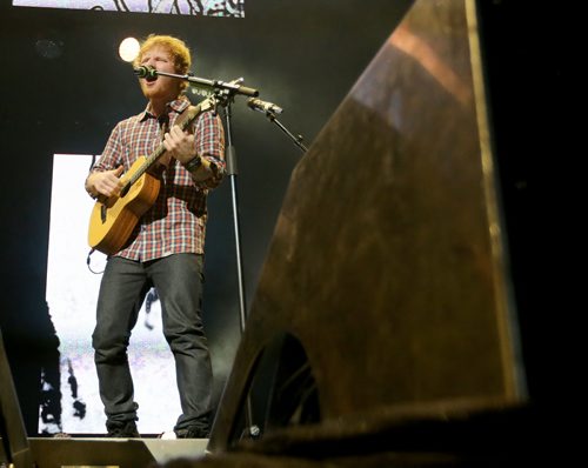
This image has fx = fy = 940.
The direct distance between the acoustic guitar at (132, 195) and the microphone stand at (232, 171) works out to 0.46 m.
The distance from the camera to the blue jeans at (176, 334) is 3.96 m.
Measured point to point, the blue jeans at (176, 334) and the microphone at (264, 106) are 1.06 m apart.
The point at (166, 97) is at a depth of 4.42 m.
The nearer to the camera, of the microphone at (264, 106) and the point at (523, 53), is the point at (523, 53).
